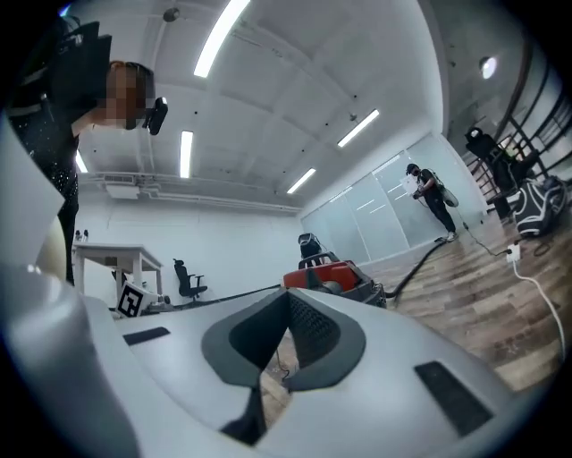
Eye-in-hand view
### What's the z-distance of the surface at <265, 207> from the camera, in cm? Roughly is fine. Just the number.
512

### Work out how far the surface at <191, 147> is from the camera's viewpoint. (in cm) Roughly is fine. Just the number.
296

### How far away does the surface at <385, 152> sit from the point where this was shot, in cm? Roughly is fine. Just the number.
321

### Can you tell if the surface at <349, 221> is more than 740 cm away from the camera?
Nope.

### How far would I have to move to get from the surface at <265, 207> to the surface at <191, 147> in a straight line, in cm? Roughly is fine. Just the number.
319

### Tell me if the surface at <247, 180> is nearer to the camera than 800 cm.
Yep.

